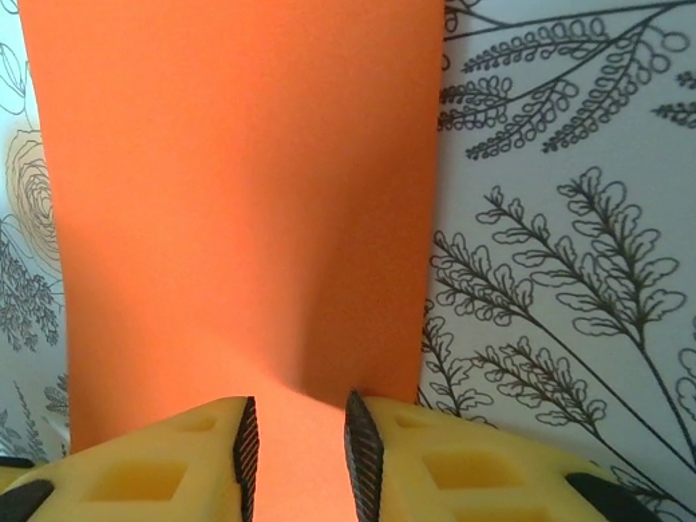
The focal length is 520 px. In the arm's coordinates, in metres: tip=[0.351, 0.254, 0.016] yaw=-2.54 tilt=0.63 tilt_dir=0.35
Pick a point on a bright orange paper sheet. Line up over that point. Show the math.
Bright orange paper sheet: pixel (238, 119)
Spot straight below the gripper: (317, 408)
Gap right in the picture ≈ -0.013 m
Gap up in the picture ≈ 0.051 m
Picture right, in the arm's axes = (cos(yaw), sin(yaw)) = (cos(-2.54), sin(-2.54)) = (-0.824, -0.566)
Picture up, in the arm's axes = (-sin(yaw), cos(yaw)) = (0.566, -0.824)
Move = gap right * picture right + gap up * picture up = -0.013 * (-0.824, -0.566) + 0.051 * (0.566, -0.824) = (0.040, -0.035) m
New position = tip + move = (0.351, 0.254) + (0.040, -0.035) = (0.391, 0.219) m
Distance to move = sqrt(0.040^2 + (-0.035)^2) = 0.053 m
Lined up to begin with (within 0.02 m)? 0.053 >= 0.02, so no
